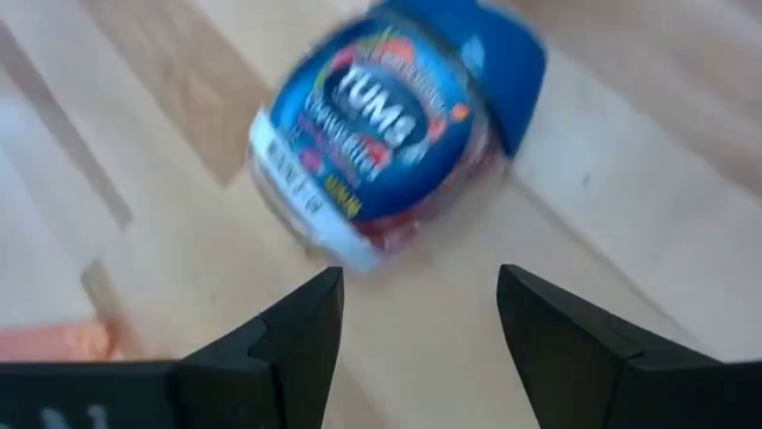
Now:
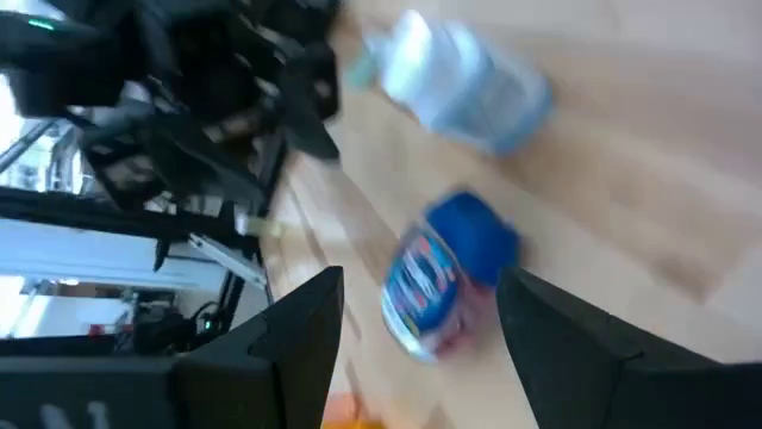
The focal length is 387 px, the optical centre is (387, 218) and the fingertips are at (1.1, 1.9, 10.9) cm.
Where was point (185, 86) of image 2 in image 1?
out of view
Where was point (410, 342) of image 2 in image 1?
[331, 226]
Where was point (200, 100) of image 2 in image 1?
out of view
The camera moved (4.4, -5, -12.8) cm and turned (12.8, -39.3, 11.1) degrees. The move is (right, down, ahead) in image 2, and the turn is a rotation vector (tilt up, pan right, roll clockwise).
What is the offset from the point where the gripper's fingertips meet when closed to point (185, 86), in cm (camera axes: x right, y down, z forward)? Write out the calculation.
In image 1: out of view, so can't triangulate
Depth ≈ 25.2 cm
Right of the camera ≈ -13.3 cm
Down from the camera ≈ -8.7 cm
Offset = (right, down, depth) - fingertips = (-13.3, -8.7, 25.2) - (1.1, 1.9, 10.9) = (-14.4, -10.6, 14.3) cm
Would the fingertips close on that exact spot? no
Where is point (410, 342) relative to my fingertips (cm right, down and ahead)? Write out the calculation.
In image 1: (331, 226)
Lens distortion: small
With the camera's turn undone = (331, 226) rotated by (-12.8, 39.3, -11.1) degrees = (636, 309)
Shift in x = 636 - 410 = 226 px
Pixels from centre = 636 - 387 = 249 px
Depth = (focal length * move right - pixels from centre * move ahead) / shift = (387 * 4.4 - 249 * (-12.8)) / 226 = (1702.8 - (-3187.2)) / 226 = 4890 / 226 = 21.6 cm
Right of the camera = (x - centre x) * depth / focal length = (410 - 387) * 21.6 / 387 = 1.3 cm
Down from the camera = (y - centre y) * depth / focal length = (342 - 218) * 21.6 / 387 = 6.9 cm
Offset = (right, down, depth) - fingertips = (1.3, 6.9, 21.6) - (1.1, 1.9, 10.9) = (0.2, 5.0, 10.7) cm
Would the fingertips close on that exact spot? no
